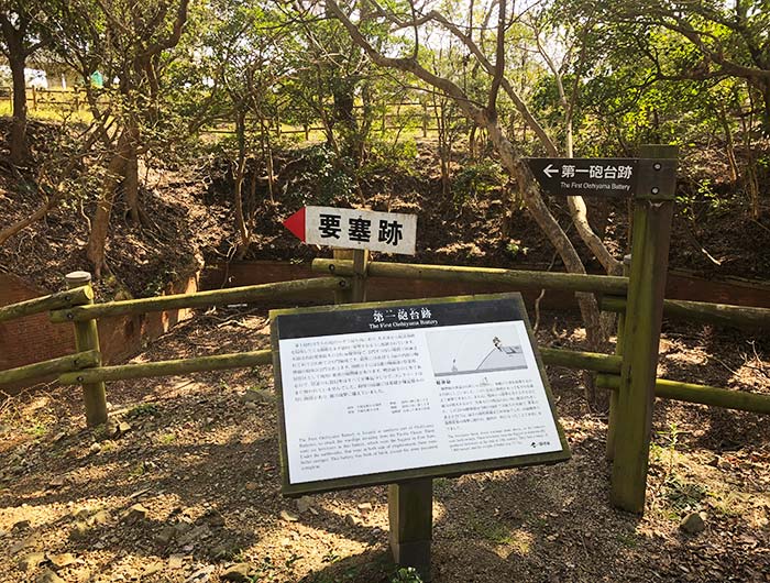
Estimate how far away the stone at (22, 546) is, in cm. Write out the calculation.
Edge pixels: (8, 550), (35, 539)
Real size ~ 16.2 cm
Size in pixels = sqrt((35 - 8)**2 + (550 - 539)**2) = 29 px
Focal length ~ 550 px
Depth = focal length * real size / size in pixels = 550 * 16.2 / 29 = 307.2 cm
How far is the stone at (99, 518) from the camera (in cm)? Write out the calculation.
Edge pixels: (88, 520), (110, 520)
Real size ~ 12.8 cm
Size in pixels = 110 - 88 = 22 px
Depth = focal length * real size / size in pixels = 550 * 12.8 / 22 = 320.0 cm
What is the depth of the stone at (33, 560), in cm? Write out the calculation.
Edge pixels: (18, 567), (44, 554)
Real size ~ 14.9 cm
Size in pixels = sqrt((44 - 18)**2 + (567 - 554)**2) = 29 px
Depth = focal length * real size / size in pixels = 550 * 14.9 / 29 = 282.6 cm
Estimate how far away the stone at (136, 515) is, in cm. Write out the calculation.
Edge pixels: (122, 519), (146, 509)
Real size ~ 14.9 cm
Size in pixels = sqrt((146 - 122)**2 + (519 - 509)**2) = 26 px
Depth = focal length * real size / size in pixels = 550 * 14.9 / 26 = 315.2 cm
